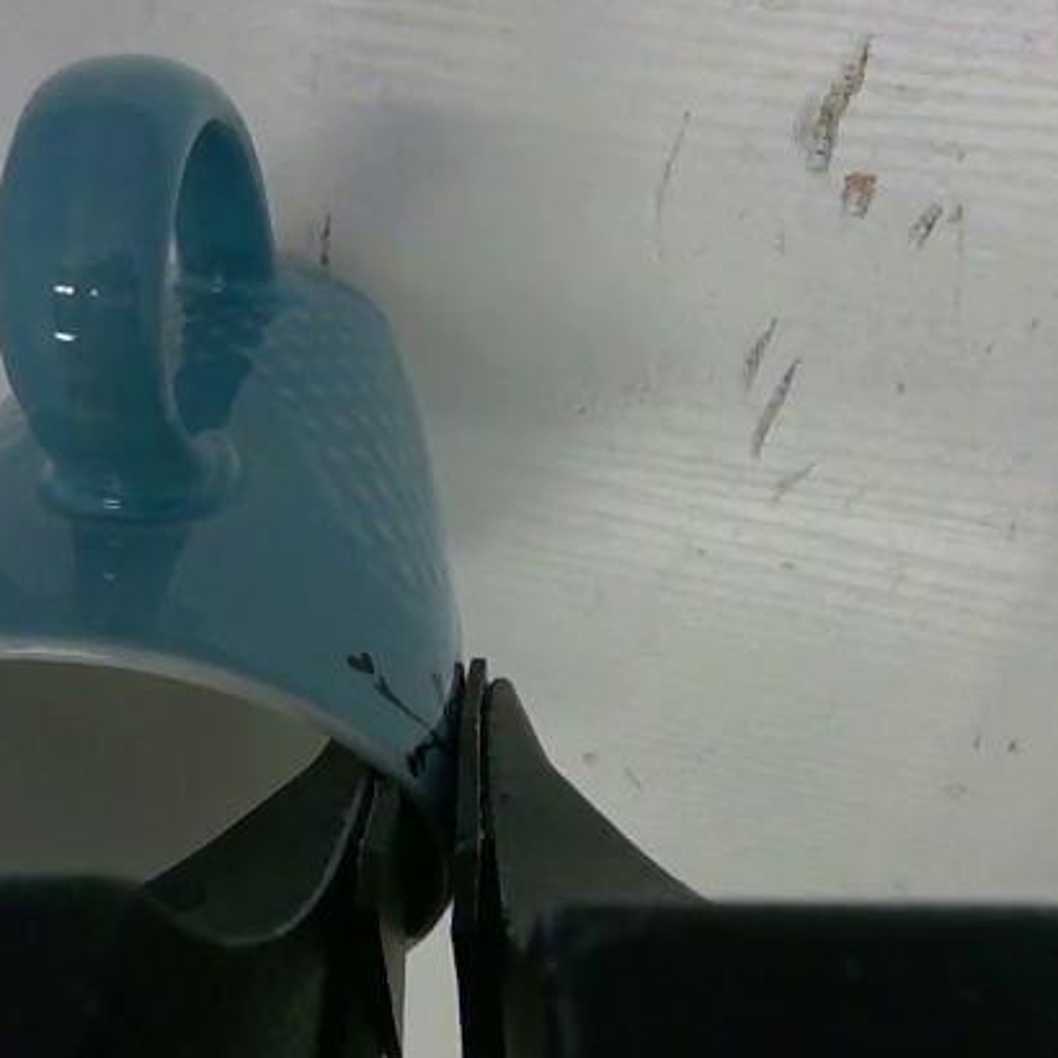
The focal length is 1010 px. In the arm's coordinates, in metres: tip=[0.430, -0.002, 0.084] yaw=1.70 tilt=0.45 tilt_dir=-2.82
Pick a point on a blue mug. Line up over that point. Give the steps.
Blue mug: at (169, 584)
Spot straight below the gripper: (435, 744)
Gap right in the picture ~ -0.023 m
Gap up in the picture ~ 0.038 m
Picture right, in the arm's axes = (cos(yaw), sin(yaw)) = (cos(1.70), sin(1.70)) = (-0.129, 0.992)
Picture up, in the arm's axes = (-sin(yaw), cos(yaw)) = (-0.992, -0.129)
Move = gap right * picture right + gap up * picture up = -0.023 * (-0.129, 0.992) + 0.038 * (-0.992, -0.129) = (-0.035, -0.028) m
Target = tip + move = (0.430, -0.002) + (-0.035, -0.028) = (0.395, -0.030) m
Distance to move = sqrt((-0.035)**2 + (-0.028)**2) = 0.045 m
Lined up before moving (within 0.02 m)? 0.045 >= 0.02, so no
